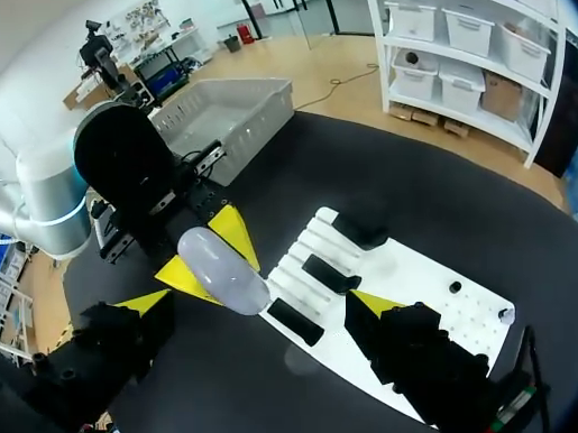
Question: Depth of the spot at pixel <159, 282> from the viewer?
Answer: 317 mm

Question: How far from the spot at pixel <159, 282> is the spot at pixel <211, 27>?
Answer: 4949 mm

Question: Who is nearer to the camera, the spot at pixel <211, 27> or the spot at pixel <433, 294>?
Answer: The spot at pixel <433, 294>

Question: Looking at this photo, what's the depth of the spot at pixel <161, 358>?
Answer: 251 mm

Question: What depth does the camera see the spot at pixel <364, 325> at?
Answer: 85 mm

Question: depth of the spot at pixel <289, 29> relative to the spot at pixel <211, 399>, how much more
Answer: 2822 mm

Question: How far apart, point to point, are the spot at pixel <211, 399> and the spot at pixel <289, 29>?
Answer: 4348 mm

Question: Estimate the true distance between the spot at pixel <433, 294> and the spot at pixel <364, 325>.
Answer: 185 mm

